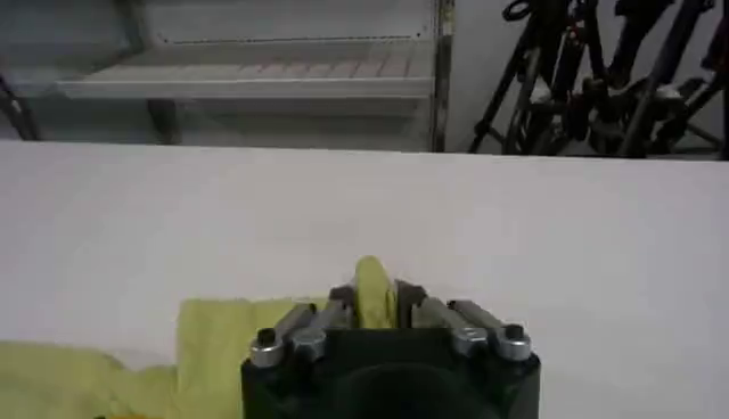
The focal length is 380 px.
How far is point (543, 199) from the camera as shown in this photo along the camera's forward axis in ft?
0.97

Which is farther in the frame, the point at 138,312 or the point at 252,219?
the point at 252,219

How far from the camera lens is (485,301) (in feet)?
0.71

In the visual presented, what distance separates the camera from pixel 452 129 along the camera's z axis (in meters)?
1.23

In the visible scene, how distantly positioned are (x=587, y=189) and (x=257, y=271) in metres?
0.26

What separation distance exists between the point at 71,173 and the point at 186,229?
0.616 ft

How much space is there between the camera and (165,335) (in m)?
0.21

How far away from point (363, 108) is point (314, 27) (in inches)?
10.45

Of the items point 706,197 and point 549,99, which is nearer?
point 706,197

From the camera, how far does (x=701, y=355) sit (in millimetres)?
182

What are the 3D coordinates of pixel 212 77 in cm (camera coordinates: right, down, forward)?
(-36.1, -32.0, 86.5)

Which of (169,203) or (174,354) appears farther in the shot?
(169,203)

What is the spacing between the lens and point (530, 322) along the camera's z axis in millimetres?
203

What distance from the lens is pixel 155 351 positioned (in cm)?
20.0

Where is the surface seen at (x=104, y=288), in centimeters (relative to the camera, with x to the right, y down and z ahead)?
(-17.0, 4.6, 24.0)

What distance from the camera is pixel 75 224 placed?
30.1 cm

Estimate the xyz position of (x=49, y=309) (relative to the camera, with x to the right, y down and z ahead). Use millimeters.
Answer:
(-195, 56, 228)

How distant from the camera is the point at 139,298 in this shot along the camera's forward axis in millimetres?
231

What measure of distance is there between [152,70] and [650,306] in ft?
3.68

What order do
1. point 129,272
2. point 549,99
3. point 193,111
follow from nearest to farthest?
point 129,272 < point 549,99 < point 193,111

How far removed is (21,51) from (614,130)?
4.507 ft

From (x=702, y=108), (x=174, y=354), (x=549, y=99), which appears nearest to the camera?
(x=174, y=354)

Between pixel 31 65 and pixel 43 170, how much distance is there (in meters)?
0.72
